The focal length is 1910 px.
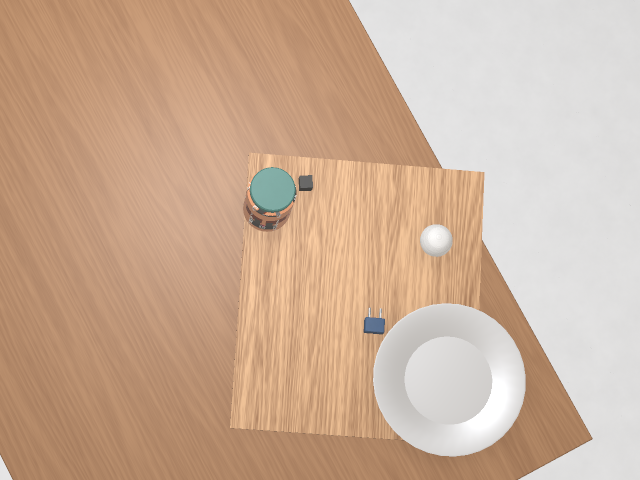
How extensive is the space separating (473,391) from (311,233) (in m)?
0.392

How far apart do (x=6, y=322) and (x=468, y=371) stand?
31.35 inches

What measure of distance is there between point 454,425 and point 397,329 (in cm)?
19.1

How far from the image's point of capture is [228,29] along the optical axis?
339.7 centimetres

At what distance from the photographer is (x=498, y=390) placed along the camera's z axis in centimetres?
328.8

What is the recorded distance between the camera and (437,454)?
3.244m

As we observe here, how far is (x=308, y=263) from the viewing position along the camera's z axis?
3313 millimetres

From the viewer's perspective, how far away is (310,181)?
3323 mm

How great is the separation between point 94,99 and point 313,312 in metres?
0.537

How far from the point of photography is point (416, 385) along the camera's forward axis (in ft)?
10.759

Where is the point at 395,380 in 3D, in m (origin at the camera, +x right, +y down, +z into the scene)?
(0.130, 0.241, 3.273)

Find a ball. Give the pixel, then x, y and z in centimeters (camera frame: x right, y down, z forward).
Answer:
[436,240], at (20.1, 0.1, 328.7)

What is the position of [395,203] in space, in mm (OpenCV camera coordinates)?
(133, -64, 3353)

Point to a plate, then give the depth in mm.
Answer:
[449,379], 3287 mm

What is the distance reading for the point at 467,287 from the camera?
3332mm

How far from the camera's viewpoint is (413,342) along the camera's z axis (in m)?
3.292
